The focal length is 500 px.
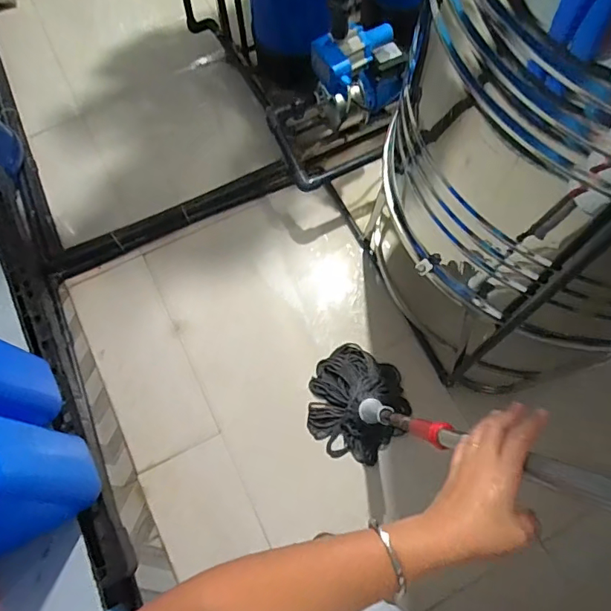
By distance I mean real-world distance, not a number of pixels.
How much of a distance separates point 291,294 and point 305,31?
0.803 meters

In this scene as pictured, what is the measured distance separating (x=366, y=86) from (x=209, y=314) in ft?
2.598

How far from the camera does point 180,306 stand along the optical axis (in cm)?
148.9

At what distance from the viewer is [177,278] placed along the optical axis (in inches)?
60.01

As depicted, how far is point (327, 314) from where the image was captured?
144.6 cm

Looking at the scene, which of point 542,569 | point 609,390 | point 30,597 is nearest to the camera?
point 30,597

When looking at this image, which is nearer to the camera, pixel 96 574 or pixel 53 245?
pixel 96 574

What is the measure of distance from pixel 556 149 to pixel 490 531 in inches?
20.44

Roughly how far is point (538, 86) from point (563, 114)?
4.9 centimetres

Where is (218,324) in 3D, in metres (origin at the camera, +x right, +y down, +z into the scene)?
(-0.256, 0.056, 1.471)

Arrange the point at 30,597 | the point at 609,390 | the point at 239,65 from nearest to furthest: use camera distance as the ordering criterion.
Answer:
the point at 30,597 → the point at 609,390 → the point at 239,65

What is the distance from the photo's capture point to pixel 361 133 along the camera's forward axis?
5.225 feet

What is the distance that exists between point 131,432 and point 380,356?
2.422ft

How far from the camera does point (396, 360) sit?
58.04 inches

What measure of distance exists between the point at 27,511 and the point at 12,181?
105.5 cm

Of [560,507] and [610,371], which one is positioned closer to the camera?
[560,507]

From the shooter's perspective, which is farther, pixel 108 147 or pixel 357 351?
pixel 108 147

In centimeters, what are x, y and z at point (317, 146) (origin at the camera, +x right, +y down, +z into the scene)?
(3.7, -51.6, 160.8)

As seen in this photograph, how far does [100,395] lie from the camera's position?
139.9cm

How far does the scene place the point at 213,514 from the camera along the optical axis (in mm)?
1276

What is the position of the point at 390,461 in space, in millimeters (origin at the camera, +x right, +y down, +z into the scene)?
(223, 410, 1301)

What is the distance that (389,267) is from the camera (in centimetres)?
144.2

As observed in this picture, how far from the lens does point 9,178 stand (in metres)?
1.561
